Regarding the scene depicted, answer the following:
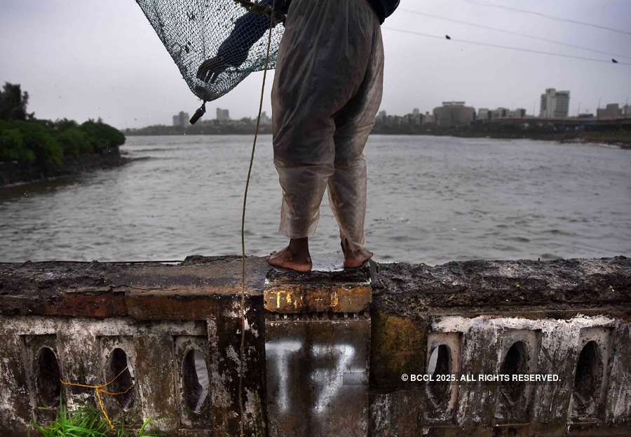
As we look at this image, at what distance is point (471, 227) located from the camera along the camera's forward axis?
48.5 ft

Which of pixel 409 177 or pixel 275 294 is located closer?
pixel 275 294

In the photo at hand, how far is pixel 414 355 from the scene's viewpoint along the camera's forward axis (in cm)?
203

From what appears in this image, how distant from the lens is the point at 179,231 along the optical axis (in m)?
14.3

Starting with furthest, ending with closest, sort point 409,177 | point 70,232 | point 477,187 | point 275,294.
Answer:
point 409,177
point 477,187
point 70,232
point 275,294

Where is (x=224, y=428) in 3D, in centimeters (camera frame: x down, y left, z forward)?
(95, 41, 208)

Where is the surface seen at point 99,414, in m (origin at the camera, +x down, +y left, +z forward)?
(0.89, 0.99, 2.11)

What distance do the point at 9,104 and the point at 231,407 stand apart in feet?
139

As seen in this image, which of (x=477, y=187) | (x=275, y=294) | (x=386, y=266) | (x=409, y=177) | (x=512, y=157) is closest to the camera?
(x=275, y=294)

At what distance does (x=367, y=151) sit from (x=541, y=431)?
5995 cm

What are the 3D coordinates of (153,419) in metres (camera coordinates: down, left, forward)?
(0.91, 0.73, 2.09)

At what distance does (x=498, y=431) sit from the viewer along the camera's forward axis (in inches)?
84.1

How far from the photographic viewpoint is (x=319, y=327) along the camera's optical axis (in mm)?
1933

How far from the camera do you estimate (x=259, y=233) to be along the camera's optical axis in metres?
13.4

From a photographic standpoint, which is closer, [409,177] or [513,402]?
[513,402]

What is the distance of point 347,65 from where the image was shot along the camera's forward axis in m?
1.87

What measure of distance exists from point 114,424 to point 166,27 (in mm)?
1984

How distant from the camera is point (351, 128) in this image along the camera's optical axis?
210cm

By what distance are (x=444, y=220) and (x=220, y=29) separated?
1436cm

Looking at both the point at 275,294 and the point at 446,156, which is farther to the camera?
the point at 446,156

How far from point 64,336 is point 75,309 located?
0.15 meters

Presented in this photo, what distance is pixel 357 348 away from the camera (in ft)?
6.39

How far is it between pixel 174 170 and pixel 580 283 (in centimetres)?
3830
